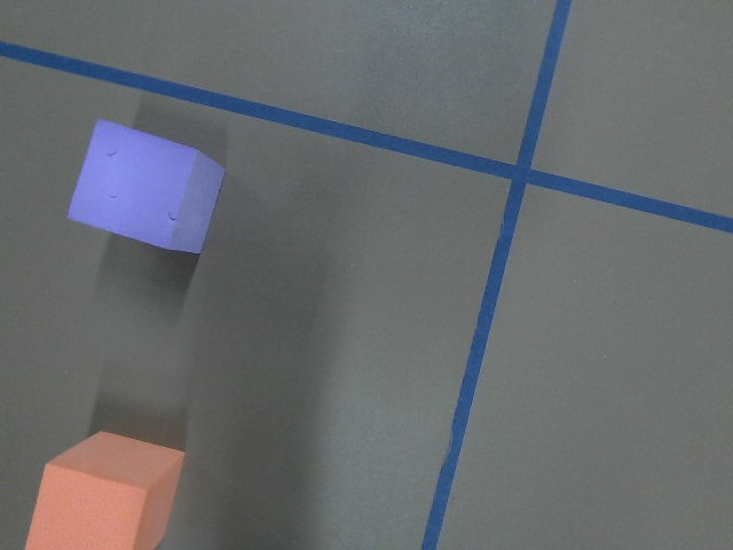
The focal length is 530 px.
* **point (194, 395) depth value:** 365 mm.
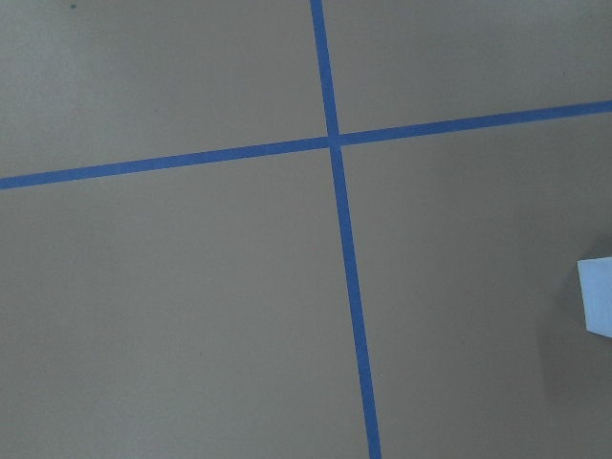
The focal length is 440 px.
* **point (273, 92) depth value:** 395 mm.
